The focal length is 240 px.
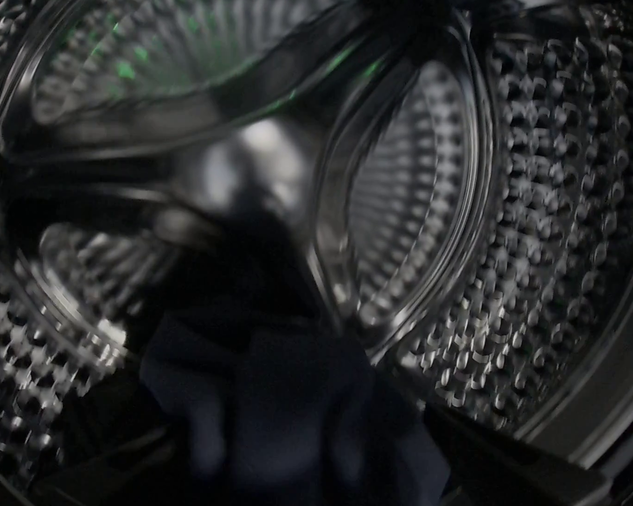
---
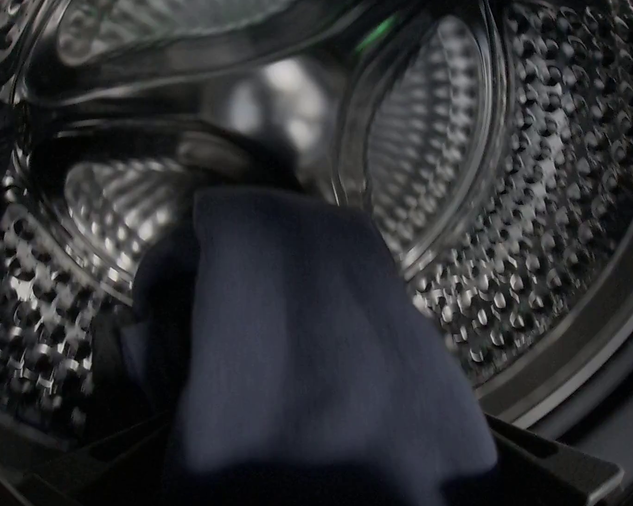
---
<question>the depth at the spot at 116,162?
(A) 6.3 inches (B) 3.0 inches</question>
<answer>A</answer>
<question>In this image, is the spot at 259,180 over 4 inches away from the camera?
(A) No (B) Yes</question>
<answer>B</answer>
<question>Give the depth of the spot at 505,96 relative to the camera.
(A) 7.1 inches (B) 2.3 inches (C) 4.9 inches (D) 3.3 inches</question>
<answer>A</answer>
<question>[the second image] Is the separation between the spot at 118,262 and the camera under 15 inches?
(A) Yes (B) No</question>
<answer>A</answer>
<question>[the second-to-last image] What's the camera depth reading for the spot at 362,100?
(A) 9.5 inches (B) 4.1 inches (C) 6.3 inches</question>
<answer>C</answer>
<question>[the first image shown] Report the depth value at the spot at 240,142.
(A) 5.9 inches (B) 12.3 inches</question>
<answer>A</answer>
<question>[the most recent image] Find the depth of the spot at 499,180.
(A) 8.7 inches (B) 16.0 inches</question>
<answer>A</answer>
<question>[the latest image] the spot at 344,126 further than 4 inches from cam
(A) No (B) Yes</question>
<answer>B</answer>
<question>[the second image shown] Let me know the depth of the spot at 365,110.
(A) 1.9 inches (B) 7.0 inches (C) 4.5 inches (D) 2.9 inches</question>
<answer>B</answer>
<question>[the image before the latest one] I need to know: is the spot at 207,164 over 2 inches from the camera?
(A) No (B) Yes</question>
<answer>B</answer>
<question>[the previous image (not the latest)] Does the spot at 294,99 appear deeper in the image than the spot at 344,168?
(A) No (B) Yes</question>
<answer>A</answer>
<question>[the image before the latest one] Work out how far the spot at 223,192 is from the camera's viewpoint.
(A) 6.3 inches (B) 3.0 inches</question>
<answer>A</answer>
